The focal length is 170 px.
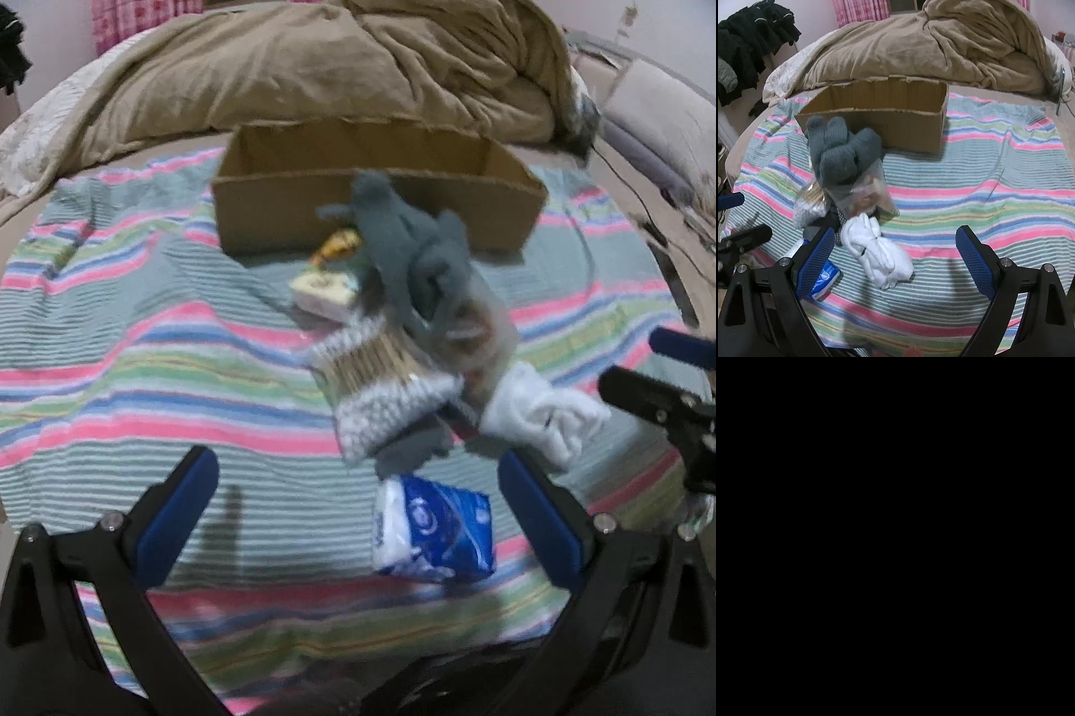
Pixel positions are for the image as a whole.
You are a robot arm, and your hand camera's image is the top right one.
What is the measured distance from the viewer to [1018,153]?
232 millimetres

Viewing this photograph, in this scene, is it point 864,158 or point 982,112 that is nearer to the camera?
point 864,158

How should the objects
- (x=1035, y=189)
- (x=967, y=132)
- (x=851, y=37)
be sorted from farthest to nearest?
(x=851, y=37), (x=967, y=132), (x=1035, y=189)

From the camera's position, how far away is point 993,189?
183mm

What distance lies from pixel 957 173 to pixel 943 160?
29 mm

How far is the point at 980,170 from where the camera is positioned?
210mm

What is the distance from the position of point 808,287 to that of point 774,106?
2.745 feet

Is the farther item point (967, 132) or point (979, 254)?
point (967, 132)

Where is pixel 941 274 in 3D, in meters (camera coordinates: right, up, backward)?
(0.047, -0.099, -0.150)

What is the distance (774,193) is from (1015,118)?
19.58 inches

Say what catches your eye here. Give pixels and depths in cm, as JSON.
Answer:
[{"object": "open cardboard box", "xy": [881, 121], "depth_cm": 21.1}, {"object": "striped cloth", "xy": [994, 192], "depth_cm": 18.6}, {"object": "blue tissue pack", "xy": [825, 277], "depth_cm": 17.0}]

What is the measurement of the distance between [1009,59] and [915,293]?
0.643m

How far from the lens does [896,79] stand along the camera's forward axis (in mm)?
272

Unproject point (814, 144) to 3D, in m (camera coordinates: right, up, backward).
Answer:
(-0.104, 0.043, -0.193)

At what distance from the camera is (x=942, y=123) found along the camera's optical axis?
0.644 ft

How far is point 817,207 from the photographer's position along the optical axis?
7.36 inches

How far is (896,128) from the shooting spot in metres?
0.214

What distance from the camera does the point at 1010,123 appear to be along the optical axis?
10.43 inches
